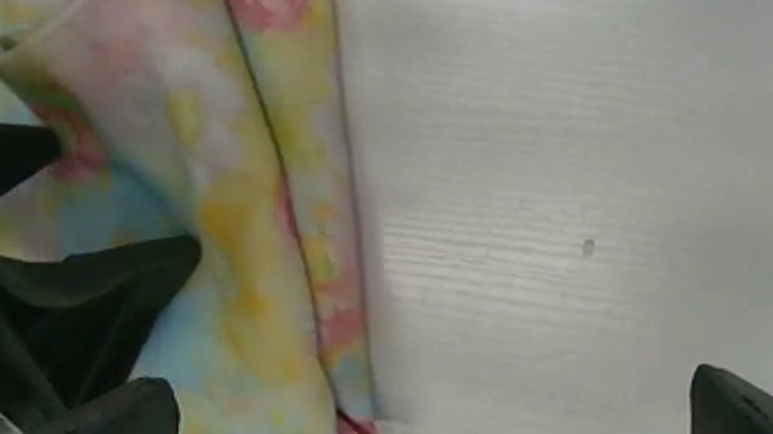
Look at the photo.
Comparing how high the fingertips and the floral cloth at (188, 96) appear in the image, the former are lower.
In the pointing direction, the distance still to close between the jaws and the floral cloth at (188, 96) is 6in.
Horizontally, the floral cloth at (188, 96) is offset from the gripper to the left.
